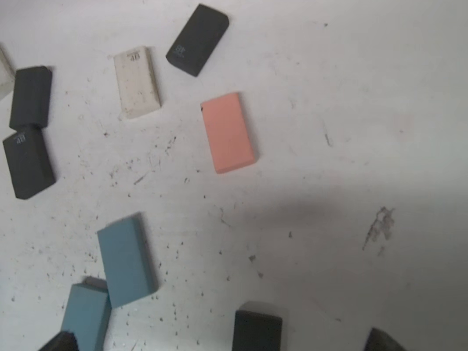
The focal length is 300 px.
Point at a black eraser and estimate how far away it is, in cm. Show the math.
Pixel: (207, 24)
Edge pixels: (179, 68), (216, 10)
Apparent span = sqrt((216 - 179)^2 + (68 - 10)^2) = 69 px
Actual span ≈ 4.7 cm
Distance = focal length * actual span / apparent span = 300 * 4.7 / 69 = 20.4 cm
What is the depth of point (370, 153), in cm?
17.5
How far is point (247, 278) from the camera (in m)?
0.171
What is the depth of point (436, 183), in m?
0.165
